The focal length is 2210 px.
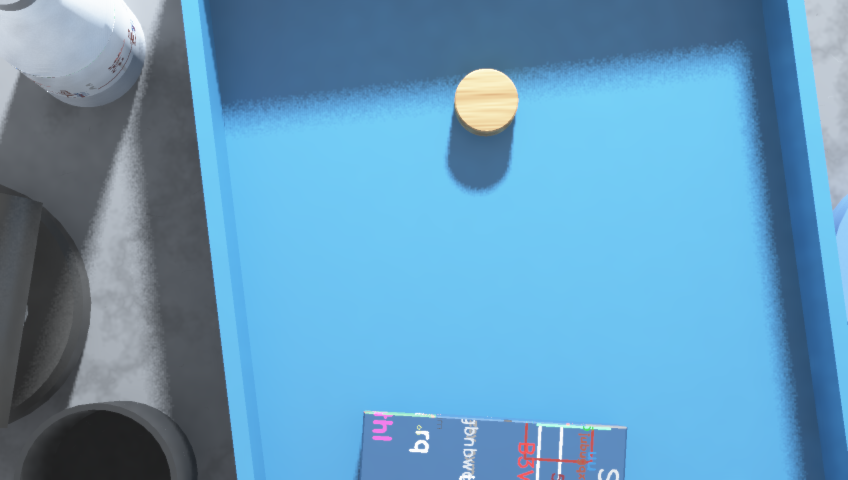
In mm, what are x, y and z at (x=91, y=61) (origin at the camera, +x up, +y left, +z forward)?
(83, 155, 1028)

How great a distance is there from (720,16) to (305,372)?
0.927ft

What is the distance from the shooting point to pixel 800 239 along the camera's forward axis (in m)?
1.117

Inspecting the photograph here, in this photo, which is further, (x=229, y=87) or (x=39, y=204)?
(x=229, y=87)

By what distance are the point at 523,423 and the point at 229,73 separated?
9.48 inches

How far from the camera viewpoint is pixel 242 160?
3.740 ft

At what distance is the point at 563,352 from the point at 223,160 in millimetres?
200

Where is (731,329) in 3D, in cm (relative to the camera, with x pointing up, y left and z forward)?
(-4.6, -15.8, 113.5)

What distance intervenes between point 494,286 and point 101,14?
0.259 metres

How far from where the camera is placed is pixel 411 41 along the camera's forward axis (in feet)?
3.752

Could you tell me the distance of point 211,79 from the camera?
1096 millimetres

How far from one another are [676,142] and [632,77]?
4.1 cm

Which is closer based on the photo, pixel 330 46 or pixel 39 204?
pixel 39 204

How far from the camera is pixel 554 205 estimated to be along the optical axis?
1.138 meters

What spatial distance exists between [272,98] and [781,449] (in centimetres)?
31.8

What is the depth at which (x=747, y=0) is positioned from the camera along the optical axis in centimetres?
114.5

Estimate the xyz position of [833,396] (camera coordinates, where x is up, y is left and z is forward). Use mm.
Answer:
(-76, -200, 1079)

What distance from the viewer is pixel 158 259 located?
3.740ft

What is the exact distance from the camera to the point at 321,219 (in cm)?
113.8

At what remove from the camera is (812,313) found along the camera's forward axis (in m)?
1.108

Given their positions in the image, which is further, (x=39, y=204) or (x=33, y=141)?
(x=33, y=141)
